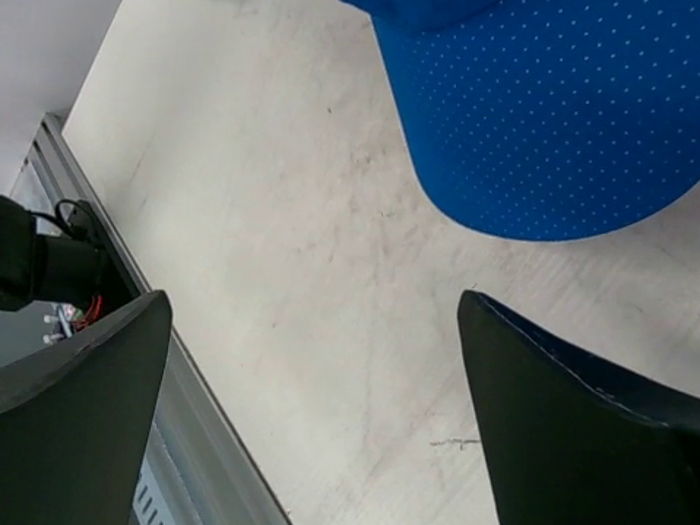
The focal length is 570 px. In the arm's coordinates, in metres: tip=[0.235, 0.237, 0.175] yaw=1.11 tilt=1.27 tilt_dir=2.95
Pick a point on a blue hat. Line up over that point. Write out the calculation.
Blue hat: at (564, 127)
Where the gripper would land: (548, 353)
Error right in the image ≈ 0.052 m
Error up in the image ≈ 0.057 m
Image right, in the arm's axes = (cos(yaw), sin(yaw)) = (cos(1.11), sin(1.11)) = (0.445, 0.896)
Image up, in the arm's axes = (-sin(yaw), cos(yaw)) = (-0.896, 0.445)
Move = error right * image right + error up * image up = 0.052 * (0.445, 0.896) + 0.057 * (-0.896, 0.445) = (-0.028, 0.072) m
Target = tip + move = (0.235, 0.237) + (-0.028, 0.072) = (0.207, 0.309) m
Distance to move = sqrt((-0.028)^2 + 0.072^2) = 0.077 m
Lined up before the move (within 0.02 m)? 0.077 >= 0.02, so no
